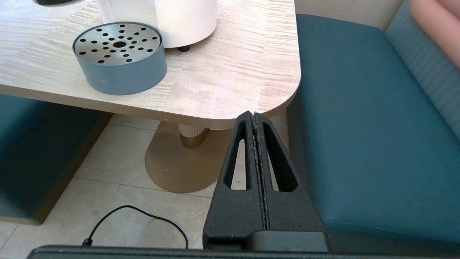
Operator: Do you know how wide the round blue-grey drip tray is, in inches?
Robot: 4.4 inches.
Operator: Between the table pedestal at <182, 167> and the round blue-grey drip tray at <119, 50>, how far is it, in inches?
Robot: 32.9 inches.
